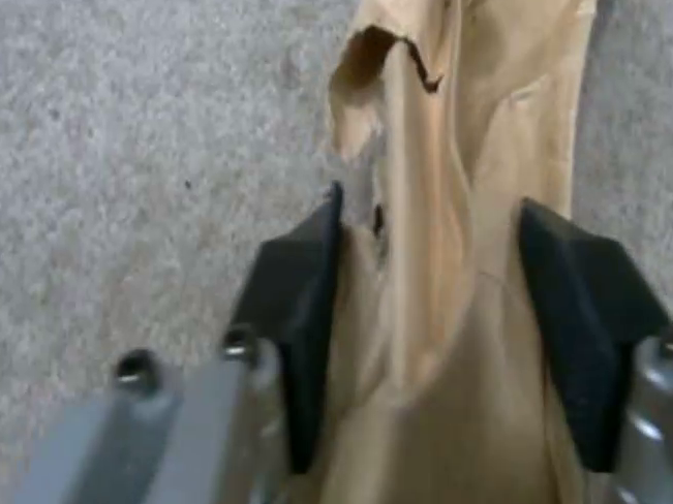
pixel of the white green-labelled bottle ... white green-labelled bottle not found
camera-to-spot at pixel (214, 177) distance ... 16cm
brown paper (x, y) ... (458, 220)
